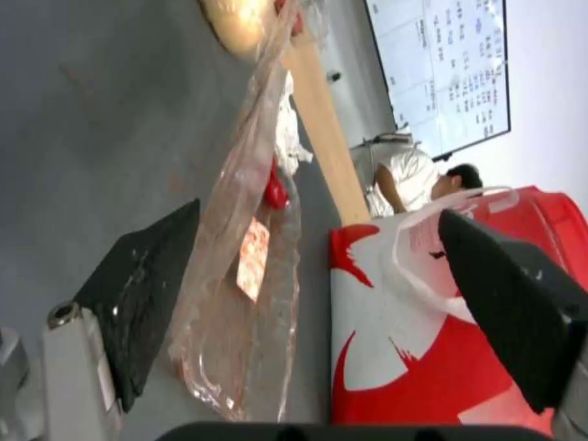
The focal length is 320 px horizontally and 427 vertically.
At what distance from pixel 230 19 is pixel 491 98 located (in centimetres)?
322.5

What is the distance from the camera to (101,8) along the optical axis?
0.181m

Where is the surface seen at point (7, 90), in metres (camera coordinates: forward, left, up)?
(0.131, 0.121, 0.041)

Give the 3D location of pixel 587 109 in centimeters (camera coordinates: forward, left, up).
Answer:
(264.8, -249.3, 70.8)

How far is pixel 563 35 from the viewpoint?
2.431 meters

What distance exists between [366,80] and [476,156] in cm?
123.0

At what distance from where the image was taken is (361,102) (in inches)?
127.00

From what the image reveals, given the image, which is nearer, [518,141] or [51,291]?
[51,291]

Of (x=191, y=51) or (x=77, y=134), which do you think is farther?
(x=191, y=51)

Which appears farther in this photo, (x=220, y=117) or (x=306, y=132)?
(x=306, y=132)

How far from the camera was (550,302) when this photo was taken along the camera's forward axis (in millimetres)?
76

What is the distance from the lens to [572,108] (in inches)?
105.55

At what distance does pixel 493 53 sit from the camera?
103.26 inches

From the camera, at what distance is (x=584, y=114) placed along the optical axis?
2.677m

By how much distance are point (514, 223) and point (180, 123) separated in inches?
12.62

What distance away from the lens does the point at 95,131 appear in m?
0.164

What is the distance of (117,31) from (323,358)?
32.9 centimetres
